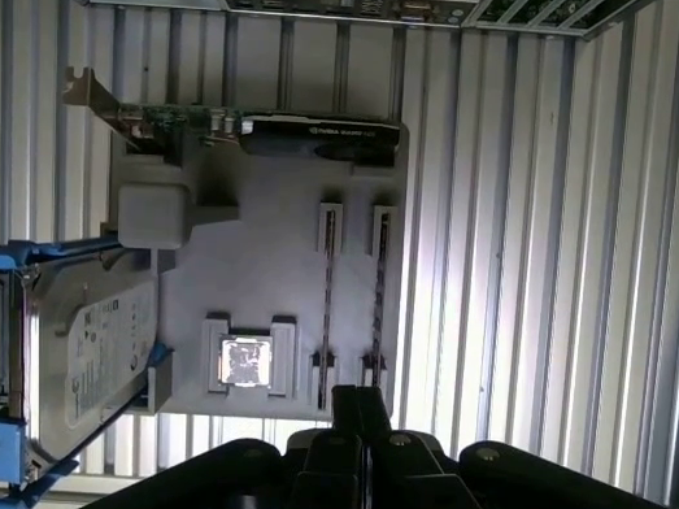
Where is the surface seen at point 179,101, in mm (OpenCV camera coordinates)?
(-112, -107, 353)

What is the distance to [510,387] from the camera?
380 millimetres

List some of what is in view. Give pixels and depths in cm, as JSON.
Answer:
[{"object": "ram", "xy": [327, 295], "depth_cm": 35.9}, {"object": "twin stick", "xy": [378, 295], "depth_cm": 36.2}, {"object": "grey fixture", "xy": [268, 251], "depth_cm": 35.7}, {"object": "hard drive", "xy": [73, 355], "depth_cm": 24.7}, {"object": "square chip", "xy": [248, 360], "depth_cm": 35.5}, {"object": "holder", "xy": [256, 278], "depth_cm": 35.9}]

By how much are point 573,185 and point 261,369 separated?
0.254 meters

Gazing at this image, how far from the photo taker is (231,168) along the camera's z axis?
0.350 metres

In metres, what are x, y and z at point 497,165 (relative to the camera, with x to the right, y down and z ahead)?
(0.111, -0.063, 0.362)

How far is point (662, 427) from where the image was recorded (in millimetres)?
387

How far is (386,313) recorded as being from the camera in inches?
14.40

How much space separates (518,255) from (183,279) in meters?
0.238

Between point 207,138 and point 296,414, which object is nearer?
point 207,138

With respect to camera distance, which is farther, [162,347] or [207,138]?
[162,347]

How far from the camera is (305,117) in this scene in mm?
280

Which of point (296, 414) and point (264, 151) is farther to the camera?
point (296, 414)

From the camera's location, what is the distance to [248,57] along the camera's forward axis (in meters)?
0.350

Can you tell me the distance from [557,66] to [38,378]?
36.4 cm

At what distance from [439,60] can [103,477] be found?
1.280 feet

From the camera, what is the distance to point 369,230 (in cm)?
35.8

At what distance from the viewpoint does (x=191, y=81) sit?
351 mm
